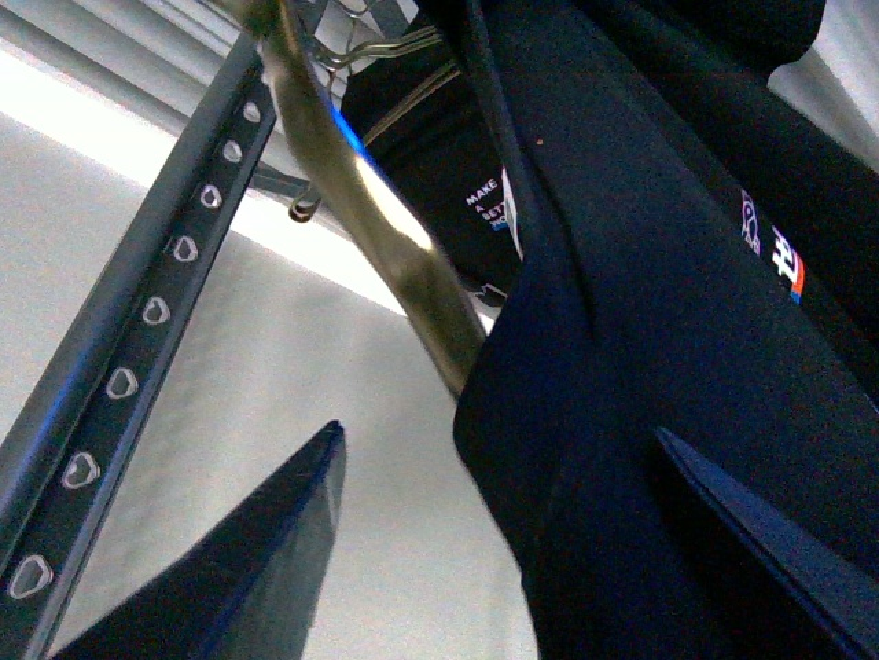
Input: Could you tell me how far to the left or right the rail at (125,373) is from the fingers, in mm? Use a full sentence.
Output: The lateral move that lines the hand up with the rail at (125,373) is 218 mm to the left.
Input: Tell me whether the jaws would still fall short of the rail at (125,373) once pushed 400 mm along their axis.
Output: no
